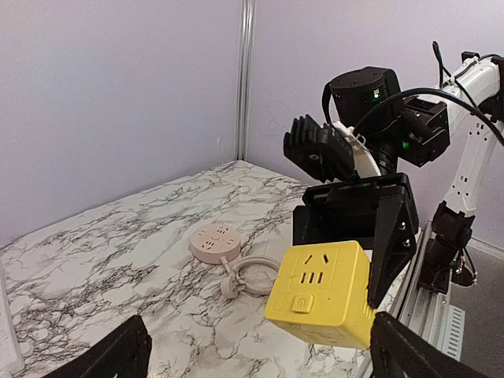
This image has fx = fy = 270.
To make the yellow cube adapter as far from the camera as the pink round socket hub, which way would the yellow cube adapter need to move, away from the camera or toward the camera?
away from the camera
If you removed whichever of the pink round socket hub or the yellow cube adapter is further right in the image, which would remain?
the pink round socket hub
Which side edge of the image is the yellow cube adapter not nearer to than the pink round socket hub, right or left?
left
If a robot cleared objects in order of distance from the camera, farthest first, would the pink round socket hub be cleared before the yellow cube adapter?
yes
